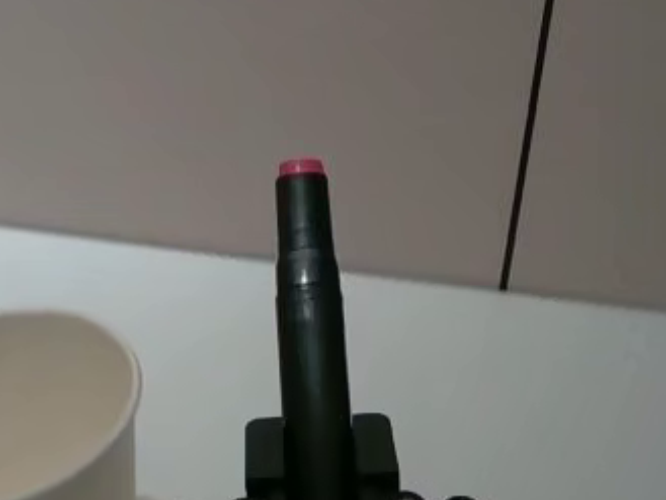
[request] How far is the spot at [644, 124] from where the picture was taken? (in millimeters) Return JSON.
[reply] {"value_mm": 419}
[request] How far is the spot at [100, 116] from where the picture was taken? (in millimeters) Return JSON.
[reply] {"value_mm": 483}
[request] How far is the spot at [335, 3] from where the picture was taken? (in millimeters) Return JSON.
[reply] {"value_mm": 415}
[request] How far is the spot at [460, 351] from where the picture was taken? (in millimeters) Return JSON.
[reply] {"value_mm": 449}
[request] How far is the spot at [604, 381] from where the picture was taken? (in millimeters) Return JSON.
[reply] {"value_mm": 433}
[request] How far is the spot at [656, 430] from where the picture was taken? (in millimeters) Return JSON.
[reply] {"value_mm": 406}
